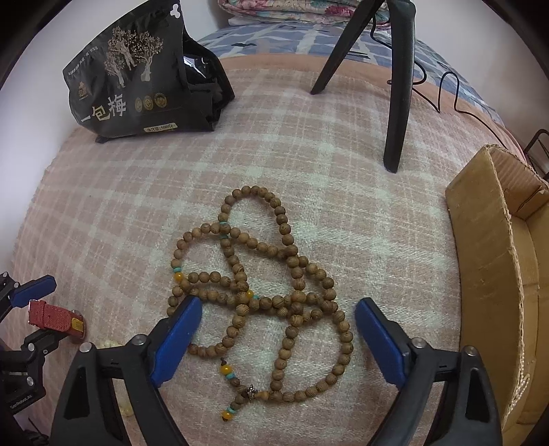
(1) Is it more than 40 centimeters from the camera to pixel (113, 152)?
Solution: no
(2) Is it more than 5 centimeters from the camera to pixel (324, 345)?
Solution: yes
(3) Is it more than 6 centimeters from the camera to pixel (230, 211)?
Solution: yes
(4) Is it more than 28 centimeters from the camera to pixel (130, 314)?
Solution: no
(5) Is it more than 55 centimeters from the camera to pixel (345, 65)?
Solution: no
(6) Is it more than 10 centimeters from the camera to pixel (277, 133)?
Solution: yes
